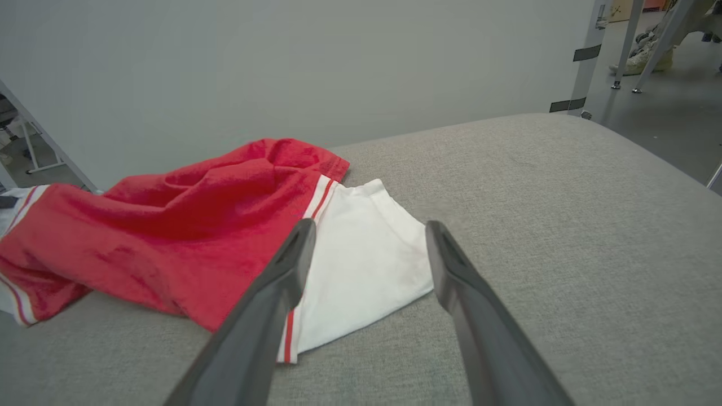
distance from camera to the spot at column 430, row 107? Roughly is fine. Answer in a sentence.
Relative to the camera, the spot at column 430, row 107 sits at a depth of 22 inches.
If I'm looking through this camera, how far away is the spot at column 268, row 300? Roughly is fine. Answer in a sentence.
The camera sees the spot at column 268, row 300 at a depth of 3 inches.
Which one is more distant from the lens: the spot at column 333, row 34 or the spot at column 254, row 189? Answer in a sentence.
For the spot at column 333, row 34 versus the spot at column 254, row 189, the deeper object is the spot at column 333, row 34.
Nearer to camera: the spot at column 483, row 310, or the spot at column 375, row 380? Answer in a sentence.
Depth-wise, of the spot at column 483, row 310 and the spot at column 375, row 380, the nearer is the spot at column 483, row 310.
